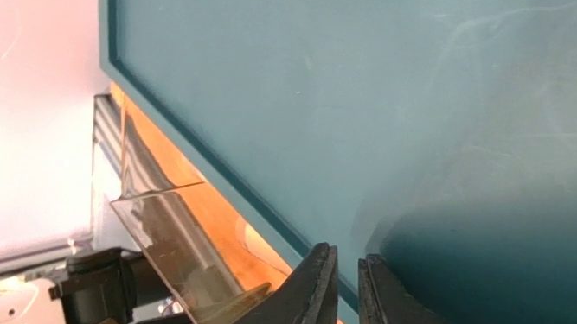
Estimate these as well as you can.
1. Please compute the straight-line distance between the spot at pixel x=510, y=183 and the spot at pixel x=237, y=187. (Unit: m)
0.111 m.
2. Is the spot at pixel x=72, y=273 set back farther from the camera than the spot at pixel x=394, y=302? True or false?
True.
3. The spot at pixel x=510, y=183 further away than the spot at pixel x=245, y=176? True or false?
False.
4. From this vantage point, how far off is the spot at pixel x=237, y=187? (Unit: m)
0.203 m.
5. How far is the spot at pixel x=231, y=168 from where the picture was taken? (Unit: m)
0.211 m.
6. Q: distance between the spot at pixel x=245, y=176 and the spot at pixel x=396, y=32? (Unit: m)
0.089 m.
